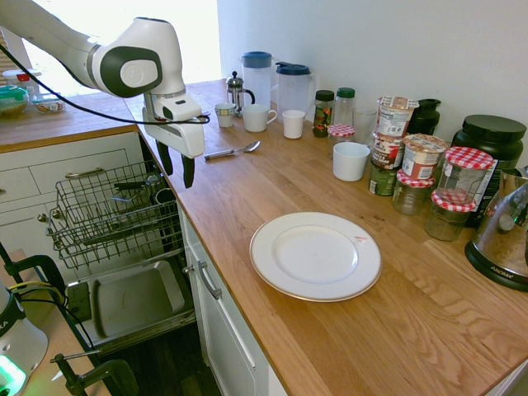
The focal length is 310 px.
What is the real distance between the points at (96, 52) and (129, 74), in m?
0.063
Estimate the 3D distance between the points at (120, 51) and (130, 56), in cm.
1.7
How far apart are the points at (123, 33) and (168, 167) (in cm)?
31.8
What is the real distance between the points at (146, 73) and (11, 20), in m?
0.198
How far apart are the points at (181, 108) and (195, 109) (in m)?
0.028
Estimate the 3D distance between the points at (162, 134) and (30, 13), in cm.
29.5
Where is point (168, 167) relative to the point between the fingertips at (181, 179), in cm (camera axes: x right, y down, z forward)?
-3.3, -3.1, 0.9
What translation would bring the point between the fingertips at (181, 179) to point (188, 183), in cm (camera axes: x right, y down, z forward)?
2.8, 1.2, -4.0
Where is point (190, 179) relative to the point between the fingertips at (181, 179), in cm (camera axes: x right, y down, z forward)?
3.4, 0.2, -4.1
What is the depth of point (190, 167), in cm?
71.3
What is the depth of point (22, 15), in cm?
49.0
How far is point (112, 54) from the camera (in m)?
0.519
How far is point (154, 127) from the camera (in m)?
0.726
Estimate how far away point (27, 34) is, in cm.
51.1
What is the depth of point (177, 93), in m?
0.636
